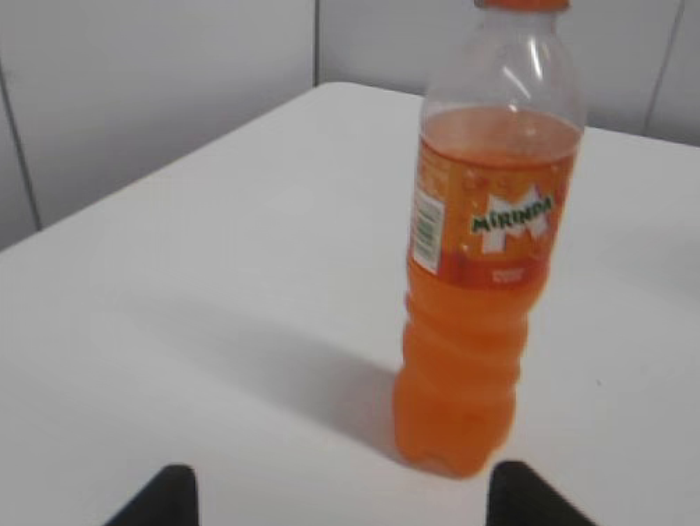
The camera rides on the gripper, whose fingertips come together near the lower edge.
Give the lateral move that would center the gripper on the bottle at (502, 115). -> right: 2.3 inches
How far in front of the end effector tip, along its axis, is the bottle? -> 6.2 inches
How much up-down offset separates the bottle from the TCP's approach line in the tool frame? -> up: 2.1 inches
